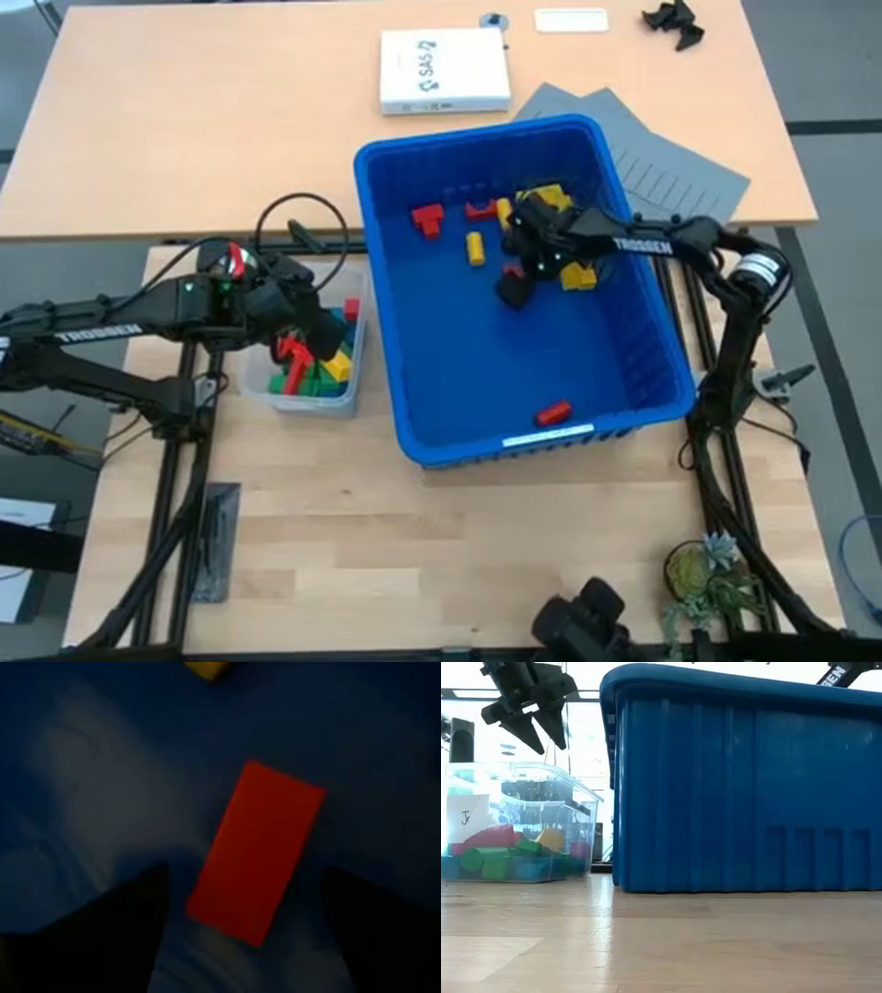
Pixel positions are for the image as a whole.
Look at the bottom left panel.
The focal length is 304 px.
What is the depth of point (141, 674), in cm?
12.4
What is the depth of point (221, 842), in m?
0.096
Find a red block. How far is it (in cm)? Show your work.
Position in the image: (256, 854)
Edge pixels: (222, 931), (287, 775)
Apparent size = √((287 − 222)² + (931 − 775)²) = 169 px
True size ≈ 5.3 cm
Distance = focal length × true size / apparent size = 304 × 5.3 / 169 = 9.5 cm
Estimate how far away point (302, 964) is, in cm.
11.9
